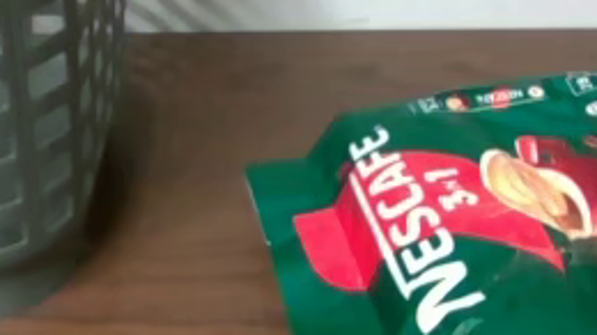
1. So how far away from us is the spot at pixel (152, 255) in this picture (centimetres)? Use a full sentence.
From the viewpoint of this photo, the spot at pixel (152, 255) is 37.9 cm away.
2. Is it the spot at pixel (586, 306) or the spot at pixel (138, 207) that's closer to the camera? Use a full sentence.
In this photo, of the spot at pixel (586, 306) and the spot at pixel (138, 207), the one closer to the camera is the spot at pixel (586, 306).
3. Between the green coffee packet @ (572, 294) and the spot at pixel (166, 260), which is at greater depth? Use a full sentence.
Depth comparison of the green coffee packet @ (572, 294) and the spot at pixel (166, 260): the farther is the spot at pixel (166, 260).
4. what is distance of the spot at pixel (297, 205) to the camera
Report lengths in centimetres. Use a full sentence.
The spot at pixel (297, 205) appears at a camera distance of 37.4 cm.
5. Would you say the spot at pixel (572, 58) or the spot at pixel (563, 313) is farther from the camera? Use a full sentence.
Seen from the camera, of the spot at pixel (572, 58) and the spot at pixel (563, 313) the further one is the spot at pixel (572, 58).
6. For the log: distance between the spot at pixel (563, 313) and the green coffee packet @ (572, 294) (centimetres)? Use a full sentence.
Going straight from the spot at pixel (563, 313) to the green coffee packet @ (572, 294) covers 1.3 cm.
